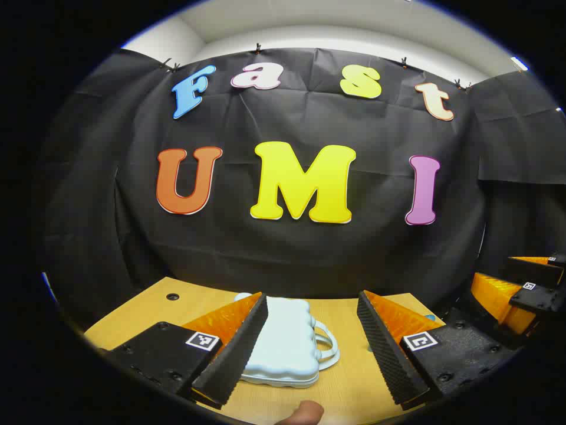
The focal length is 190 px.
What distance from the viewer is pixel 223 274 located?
633 mm

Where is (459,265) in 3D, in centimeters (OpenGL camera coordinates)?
(71.3, -25.5, -49.1)

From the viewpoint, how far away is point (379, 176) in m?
0.551

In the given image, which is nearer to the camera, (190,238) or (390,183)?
(390,183)

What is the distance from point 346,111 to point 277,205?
45.6cm

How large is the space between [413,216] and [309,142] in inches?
17.92

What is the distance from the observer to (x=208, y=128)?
2.112 feet

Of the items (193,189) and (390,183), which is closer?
(390,183)

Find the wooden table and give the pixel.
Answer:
[348, 378]

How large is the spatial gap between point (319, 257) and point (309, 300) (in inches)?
7.65

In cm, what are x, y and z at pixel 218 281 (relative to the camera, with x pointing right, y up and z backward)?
(-25.2, -28.8, -63.9)

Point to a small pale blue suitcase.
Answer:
(286, 344)

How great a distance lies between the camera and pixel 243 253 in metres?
0.614

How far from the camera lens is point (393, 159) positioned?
1.779ft

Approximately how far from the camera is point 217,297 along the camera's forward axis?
0.602m

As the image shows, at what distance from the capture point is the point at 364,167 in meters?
0.556

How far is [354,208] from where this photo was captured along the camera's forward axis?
1.847 ft

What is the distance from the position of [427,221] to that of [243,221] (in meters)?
0.643
